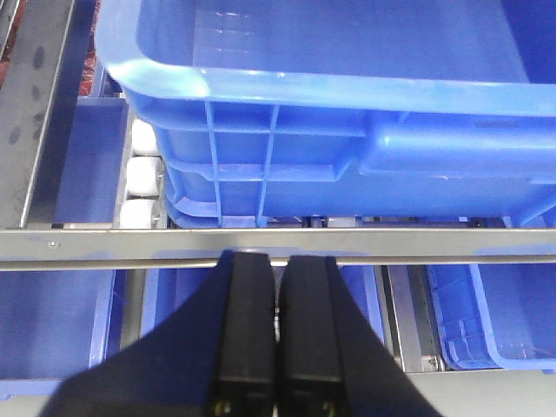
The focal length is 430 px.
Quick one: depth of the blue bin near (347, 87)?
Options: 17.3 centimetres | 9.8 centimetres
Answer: 17.3 centimetres
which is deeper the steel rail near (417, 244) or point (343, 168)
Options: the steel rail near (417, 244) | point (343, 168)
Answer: the steel rail near (417, 244)
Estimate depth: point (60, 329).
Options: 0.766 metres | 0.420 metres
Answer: 0.766 metres
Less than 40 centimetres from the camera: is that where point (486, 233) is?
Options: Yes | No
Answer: Yes
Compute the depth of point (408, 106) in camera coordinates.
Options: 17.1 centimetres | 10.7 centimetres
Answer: 17.1 centimetres
